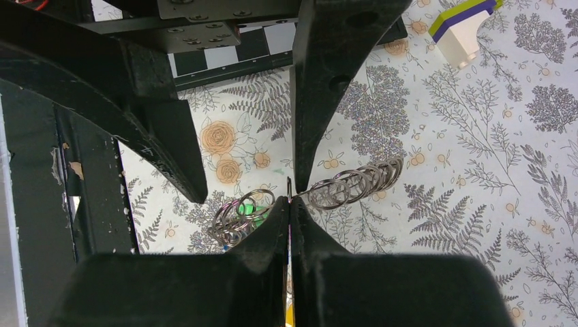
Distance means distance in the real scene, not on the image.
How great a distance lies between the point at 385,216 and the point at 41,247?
37.4cm

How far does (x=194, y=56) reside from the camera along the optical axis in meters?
0.34

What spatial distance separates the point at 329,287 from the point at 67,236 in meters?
0.38

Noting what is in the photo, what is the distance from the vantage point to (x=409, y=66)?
1.146 ft

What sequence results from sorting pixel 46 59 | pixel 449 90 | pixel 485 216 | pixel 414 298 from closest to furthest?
pixel 414 298 → pixel 46 59 → pixel 485 216 → pixel 449 90

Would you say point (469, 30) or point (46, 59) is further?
point (469, 30)

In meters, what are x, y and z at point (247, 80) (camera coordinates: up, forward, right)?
(0.103, 0.350, -0.053)

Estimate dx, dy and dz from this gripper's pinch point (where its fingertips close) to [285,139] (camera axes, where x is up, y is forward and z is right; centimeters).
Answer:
(4.9, 18.6, -0.7)

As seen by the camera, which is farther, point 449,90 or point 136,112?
point 449,90

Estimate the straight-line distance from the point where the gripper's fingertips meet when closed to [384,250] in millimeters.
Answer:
202

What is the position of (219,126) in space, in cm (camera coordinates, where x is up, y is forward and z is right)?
(4.7, 34.0, -8.4)

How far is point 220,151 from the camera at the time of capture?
33.5cm

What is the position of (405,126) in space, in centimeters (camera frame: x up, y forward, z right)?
(4.6, 33.6, 13.0)

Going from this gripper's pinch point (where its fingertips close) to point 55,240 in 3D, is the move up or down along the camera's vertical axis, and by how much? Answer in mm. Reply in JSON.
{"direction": "down", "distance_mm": 61}

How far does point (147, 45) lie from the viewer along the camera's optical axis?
122 mm

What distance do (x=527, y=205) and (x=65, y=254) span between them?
0.50m

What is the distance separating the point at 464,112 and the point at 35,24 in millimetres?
374

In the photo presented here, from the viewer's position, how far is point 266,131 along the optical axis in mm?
338

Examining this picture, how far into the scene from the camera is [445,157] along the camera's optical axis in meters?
0.33

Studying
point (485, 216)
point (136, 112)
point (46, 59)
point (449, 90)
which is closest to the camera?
point (46, 59)

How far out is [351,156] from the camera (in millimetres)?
330

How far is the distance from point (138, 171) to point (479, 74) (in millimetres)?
412

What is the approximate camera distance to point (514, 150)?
328mm

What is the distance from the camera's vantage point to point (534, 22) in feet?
1.17

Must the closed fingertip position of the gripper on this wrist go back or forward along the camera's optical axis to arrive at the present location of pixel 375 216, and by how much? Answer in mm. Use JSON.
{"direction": "forward", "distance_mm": 169}

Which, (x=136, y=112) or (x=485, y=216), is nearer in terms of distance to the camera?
(x=136, y=112)

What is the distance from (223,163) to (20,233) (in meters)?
0.23
